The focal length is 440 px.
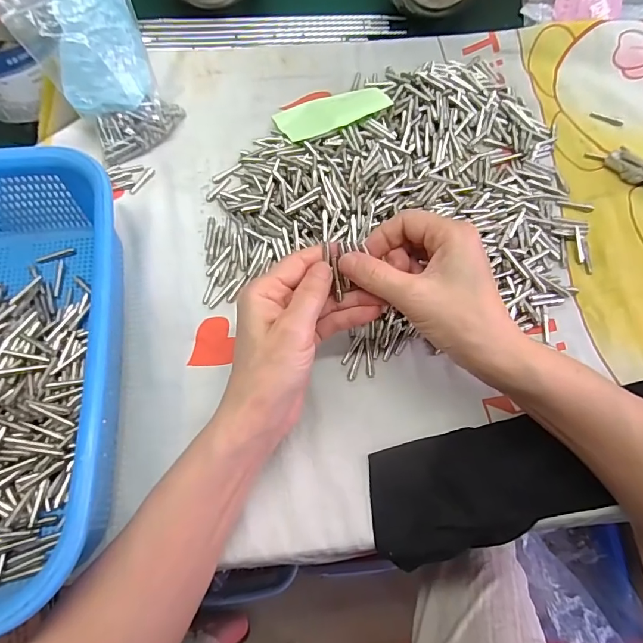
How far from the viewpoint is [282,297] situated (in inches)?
10.23

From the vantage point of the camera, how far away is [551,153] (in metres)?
0.382

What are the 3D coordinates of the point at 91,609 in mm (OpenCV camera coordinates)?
(-115, 144, 222)

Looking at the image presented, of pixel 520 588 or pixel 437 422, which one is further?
pixel 520 588

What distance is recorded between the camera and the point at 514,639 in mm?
451

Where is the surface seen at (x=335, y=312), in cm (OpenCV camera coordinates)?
(0.9, -0.6, 27.9)

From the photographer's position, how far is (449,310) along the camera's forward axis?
23.4 cm

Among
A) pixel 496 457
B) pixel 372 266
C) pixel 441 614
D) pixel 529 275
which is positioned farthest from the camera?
pixel 441 614

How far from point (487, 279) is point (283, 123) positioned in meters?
0.246

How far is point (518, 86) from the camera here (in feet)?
1.363

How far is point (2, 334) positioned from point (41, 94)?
20.2cm

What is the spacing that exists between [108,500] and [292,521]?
11.5cm

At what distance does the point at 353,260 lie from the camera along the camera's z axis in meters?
0.261

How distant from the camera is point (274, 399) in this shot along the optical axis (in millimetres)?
237

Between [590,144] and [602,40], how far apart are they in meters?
0.115

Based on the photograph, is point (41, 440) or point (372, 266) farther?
point (41, 440)

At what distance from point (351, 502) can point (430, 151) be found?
0.291m

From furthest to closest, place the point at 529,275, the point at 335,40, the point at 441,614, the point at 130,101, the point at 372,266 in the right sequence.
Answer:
the point at 441,614 → the point at 335,40 → the point at 130,101 → the point at 529,275 → the point at 372,266

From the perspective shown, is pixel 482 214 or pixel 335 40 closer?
pixel 482 214

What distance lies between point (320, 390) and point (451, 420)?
0.091 meters

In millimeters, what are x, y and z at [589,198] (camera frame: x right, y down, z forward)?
(226, -104, 364)

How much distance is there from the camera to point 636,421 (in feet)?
0.753

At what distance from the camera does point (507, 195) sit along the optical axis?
1.169 feet
